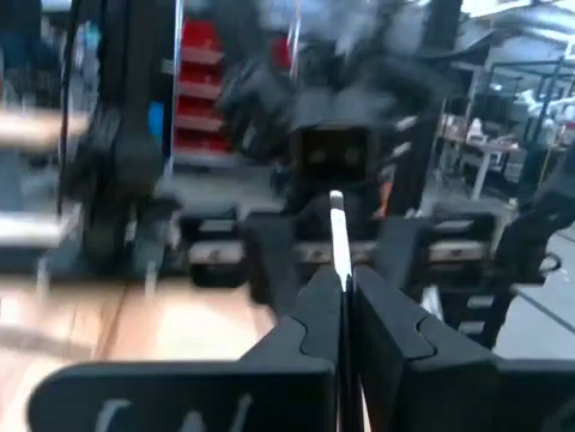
[INFO] closest to lens, the spot at column 344, row 133 or the spot at column 205, row 137: spot at column 344, row 133
[INFO] point-to-point distance the spot at column 344, row 133–the spot at column 265, row 69 (mm): 124
[INFO] Distance (the spot at column 522, row 310, the spot at column 203, row 105) (mm): 3414
[INFO] distance from camera to the spot at column 364, row 315 (mm): 84
